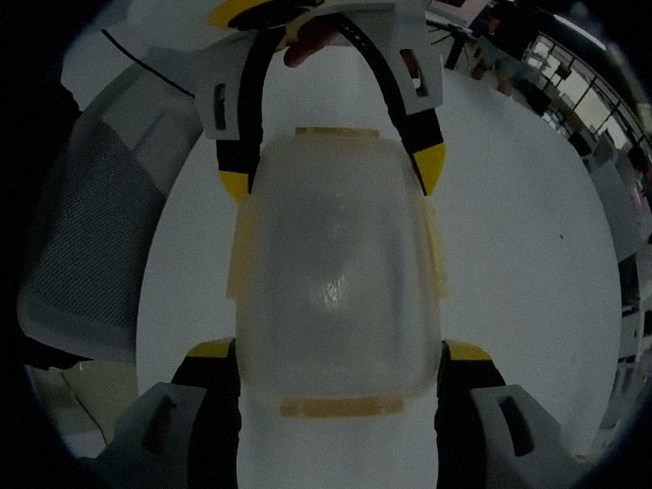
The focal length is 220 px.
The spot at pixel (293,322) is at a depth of 12 centimetres.
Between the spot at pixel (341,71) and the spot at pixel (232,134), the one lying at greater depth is the spot at pixel (341,71).
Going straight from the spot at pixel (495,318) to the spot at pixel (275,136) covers 32 centimetres.
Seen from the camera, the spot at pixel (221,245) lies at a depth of 19 centimetres.
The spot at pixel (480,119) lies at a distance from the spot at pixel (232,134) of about 43 centimetres.
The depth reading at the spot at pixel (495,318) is 17 centimetres.
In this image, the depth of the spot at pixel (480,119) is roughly 29 centimetres.
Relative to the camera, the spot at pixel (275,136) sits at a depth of 23 centimetres.
